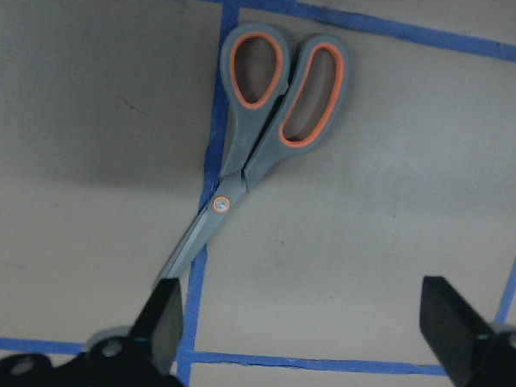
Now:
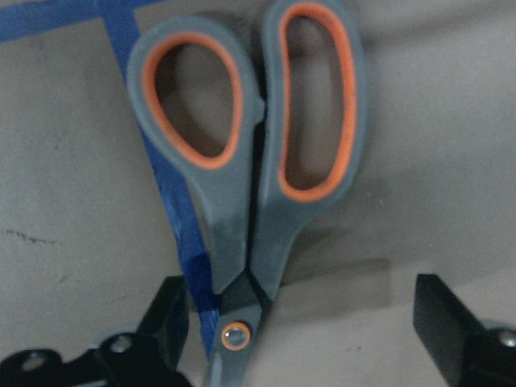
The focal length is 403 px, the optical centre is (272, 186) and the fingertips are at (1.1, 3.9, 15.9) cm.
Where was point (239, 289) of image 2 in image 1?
[233, 178]
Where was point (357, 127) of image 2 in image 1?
[329, 119]
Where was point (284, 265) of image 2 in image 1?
[263, 174]
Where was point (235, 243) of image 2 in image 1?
[243, 153]
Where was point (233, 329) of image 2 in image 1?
[221, 200]
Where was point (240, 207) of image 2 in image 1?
[253, 135]
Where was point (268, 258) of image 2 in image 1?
[257, 168]
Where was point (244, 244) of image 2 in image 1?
[247, 155]
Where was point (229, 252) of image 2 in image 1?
[238, 156]
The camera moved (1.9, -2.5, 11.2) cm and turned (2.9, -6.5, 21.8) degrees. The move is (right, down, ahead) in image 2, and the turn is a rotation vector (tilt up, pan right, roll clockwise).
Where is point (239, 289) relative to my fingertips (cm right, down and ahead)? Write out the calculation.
In image 1: (233, 178)
Lens distortion: small
With the camera's turn undone = (233, 178) rotated by (-2.9, 6.5, -21.8) degrees = (281, 204)
Disparity in y = 204 - 289 = -85 px
Pixels from centre = 204 - 186 = 18 px
Depth = (focal length * move down - pixels from centre * move ahead) / disparity = (403 * (-2.5) - 18 * 11.2) / (-85) = (-1007.5 - 201.6) / (-85) = -1209.1 / (-85) = 14.2 cm
Right of the camera = (x - centre x) * depth / focal length = (239 - 272) * 14.2 / 403 = -1.2 cm
Down from the camera = (y - centre y) * depth / focal length = (289 - 186) * 14.2 / 403 = 3.6 cm
From the fingertips = (right, down, depth) - fingertips = (-1.2, 3.6, 14.2) - (1.1, 3.9, 15.9) = (-2.3, -0.3, -1.7) cm
If I closed now, would that point be between the fingertips? maybe
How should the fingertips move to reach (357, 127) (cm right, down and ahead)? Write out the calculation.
In image 1: (329, 119)
Lens distortion: small
With the camera's turn undone = (329, 119) rotated by (-2.9, 6.5, -21.8) degrees = (349, 113)
Disparity in y = 113 - 127 = -14 px
Pixels from centre = 113 - 186 = -73 px
Depth = (focal length * move down - pixels from centre * move ahead) / disparity = (403 * (-2.5) - (-73) * 11.2) / (-14) = (-1007.5 - (-817.6)) / (-14) = -189.9 / (-14) = 13.6 cm
Right of the camera = (x - centre x) * depth / focal length = (357 - 272) * 13.6 / 403 = 2.9 cm
Down from the camera = (y - centre y) * depth / focal length = (127 - 186) * 13.6 / 403 = -2.0 cm
From the fingertips = (right, down, depth) - fingertips = (2.9, -2.0, 13.6) - (1.1, 3.9, 15.9) = (1.8, -5.9, -2.3) cm
If I closed now, would that point be between the fingertips? no
